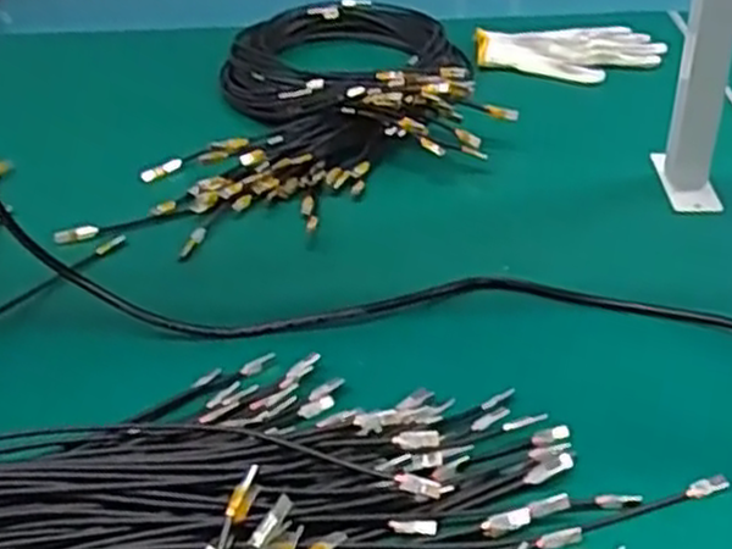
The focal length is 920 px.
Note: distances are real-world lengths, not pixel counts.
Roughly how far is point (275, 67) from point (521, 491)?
0.624 m

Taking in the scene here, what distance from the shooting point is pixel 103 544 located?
474 millimetres

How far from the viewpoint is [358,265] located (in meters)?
0.723

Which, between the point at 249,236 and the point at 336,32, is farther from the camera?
the point at 336,32

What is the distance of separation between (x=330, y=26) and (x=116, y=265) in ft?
1.600

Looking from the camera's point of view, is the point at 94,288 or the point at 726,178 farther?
the point at 726,178

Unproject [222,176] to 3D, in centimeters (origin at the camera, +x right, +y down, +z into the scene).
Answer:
(-12.0, -8.3, 79.7)

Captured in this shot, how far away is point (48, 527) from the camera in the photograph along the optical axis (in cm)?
48.6

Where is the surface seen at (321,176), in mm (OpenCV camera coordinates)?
(-37, -84, 802)

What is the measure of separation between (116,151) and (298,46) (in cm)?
24.2

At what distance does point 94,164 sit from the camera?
1.068 meters

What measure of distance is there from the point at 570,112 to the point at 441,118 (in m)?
0.141

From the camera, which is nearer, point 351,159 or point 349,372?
point 349,372

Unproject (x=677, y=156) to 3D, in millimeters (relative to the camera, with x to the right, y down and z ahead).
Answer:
(256, -97, 744)

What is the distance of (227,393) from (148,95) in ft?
2.073

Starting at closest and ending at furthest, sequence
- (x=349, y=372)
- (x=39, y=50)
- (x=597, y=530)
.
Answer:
(x=597, y=530) → (x=349, y=372) → (x=39, y=50)

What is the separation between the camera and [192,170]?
0.814 meters

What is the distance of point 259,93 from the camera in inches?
37.82

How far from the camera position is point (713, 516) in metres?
0.470

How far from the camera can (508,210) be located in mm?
771

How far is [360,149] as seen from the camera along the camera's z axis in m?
0.830

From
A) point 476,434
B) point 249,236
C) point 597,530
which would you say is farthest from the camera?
point 249,236

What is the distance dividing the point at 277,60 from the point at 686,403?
0.609 m
